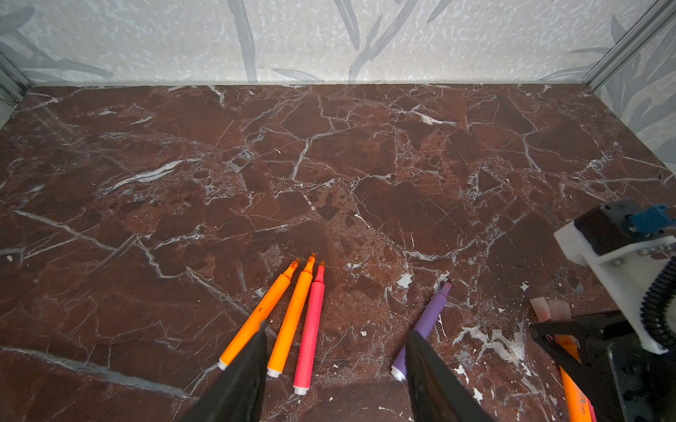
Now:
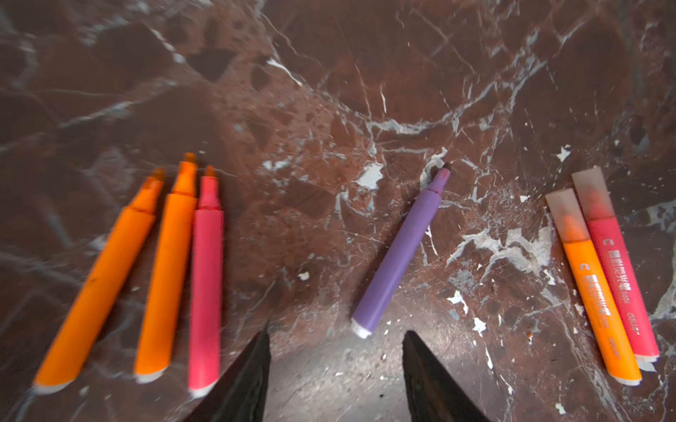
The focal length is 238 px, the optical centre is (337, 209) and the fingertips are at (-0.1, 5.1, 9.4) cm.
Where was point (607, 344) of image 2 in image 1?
out of view
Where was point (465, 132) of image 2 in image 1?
[460, 264]
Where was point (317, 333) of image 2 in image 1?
[368, 374]
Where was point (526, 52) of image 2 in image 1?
[493, 225]
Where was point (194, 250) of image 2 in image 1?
[308, 304]
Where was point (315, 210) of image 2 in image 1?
[372, 294]
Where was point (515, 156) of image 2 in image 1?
[492, 283]
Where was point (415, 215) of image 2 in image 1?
[431, 307]
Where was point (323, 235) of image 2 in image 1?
[376, 310]
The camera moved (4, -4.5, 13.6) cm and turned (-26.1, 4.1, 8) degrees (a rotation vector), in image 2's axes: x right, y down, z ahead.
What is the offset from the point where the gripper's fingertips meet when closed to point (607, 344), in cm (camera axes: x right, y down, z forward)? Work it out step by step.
Match in image 1: out of view, so can't triangulate
Depth by eye ~ 16.8 cm
Right of the camera ~ 19.2 cm
Down from the camera ~ 8.9 cm
Offset = (right, down, depth) - fingertips = (19.2, 8.9, 16.8) - (-0.1, 5.1, 9.4) = (19.3, 3.8, 7.4) cm
Would the fingertips close on that exact spot? no
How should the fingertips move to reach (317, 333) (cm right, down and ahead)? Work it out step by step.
Match in image 1: (368, 374)
Lens distortion: small
Without the rotation = (368, 374) rotated by (26.1, -4.1, -8) degrees = (359, 241)
Shift in y = 241 - 333 = -92 px
Pixels from centre = 241 - 209 = 32 px
Depth = (focal length * move down - pixels from centre * move ahead) / shift = (238 * (-4.5) - 32 * 13.6) / (-92) = (-1071 - 435.2) / (-92) = -1506.2 / (-92) = 16.4 cm
Right of the camera ~ -1.4 cm
Down from the camera ~ 8.0 cm
Offset = (right, down, depth) - fingertips = (-1.4, 8.0, 16.4) - (-0.1, 5.1, 9.4) = (-1.3, 2.9, 7.0) cm
Would the fingertips close on that exact spot? no
